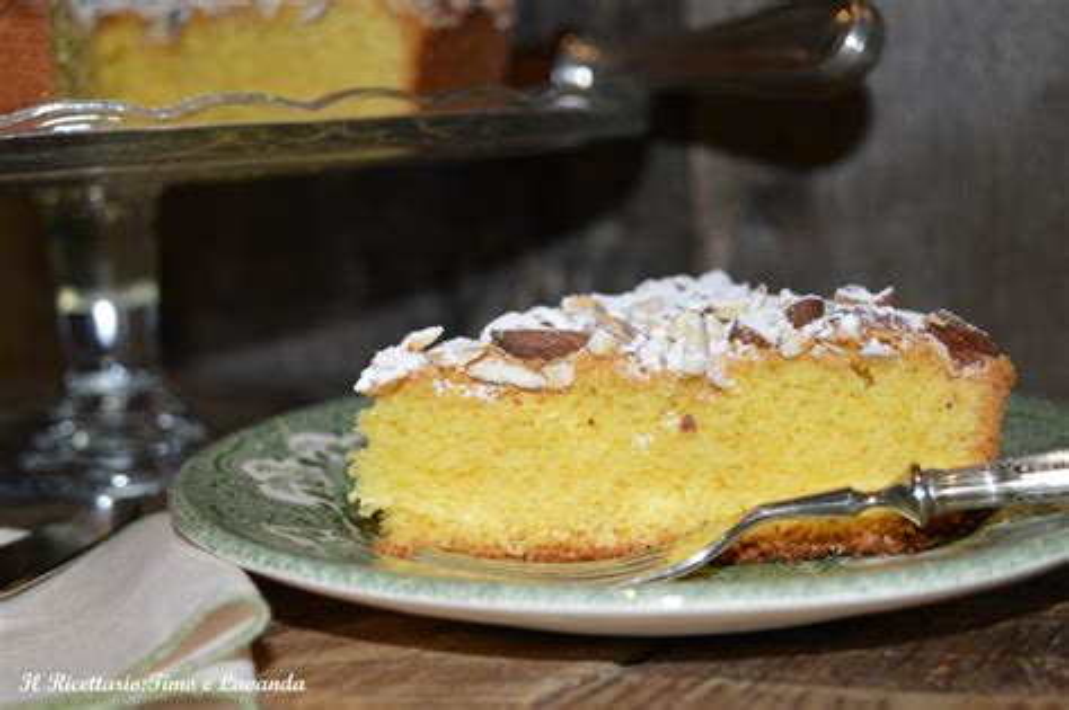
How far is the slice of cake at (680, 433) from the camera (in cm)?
46.1
